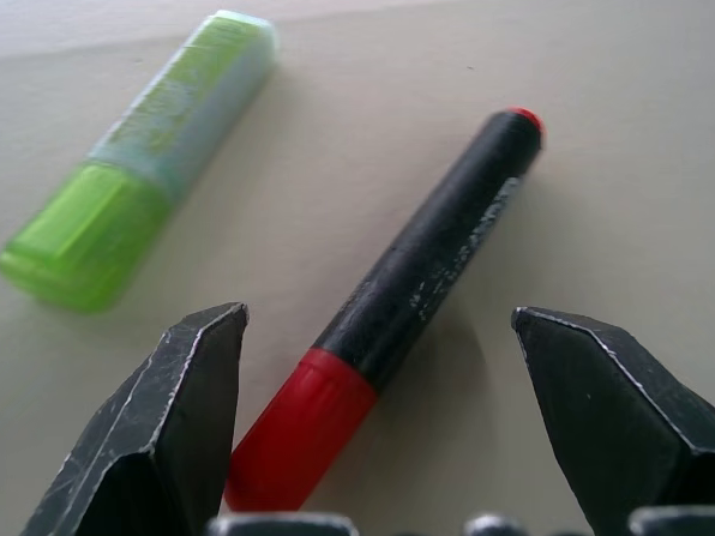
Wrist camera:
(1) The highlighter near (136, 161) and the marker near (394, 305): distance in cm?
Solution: 7.5
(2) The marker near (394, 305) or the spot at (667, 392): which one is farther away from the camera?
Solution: marker near (394, 305)
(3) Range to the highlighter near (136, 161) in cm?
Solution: 11.9
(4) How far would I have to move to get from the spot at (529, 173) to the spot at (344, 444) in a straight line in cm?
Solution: 9.5
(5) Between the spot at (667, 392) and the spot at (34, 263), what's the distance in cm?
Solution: 12.2
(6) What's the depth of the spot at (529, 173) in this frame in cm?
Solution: 14.2
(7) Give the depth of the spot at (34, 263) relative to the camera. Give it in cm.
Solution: 10.3
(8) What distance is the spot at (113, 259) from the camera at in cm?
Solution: 11.1
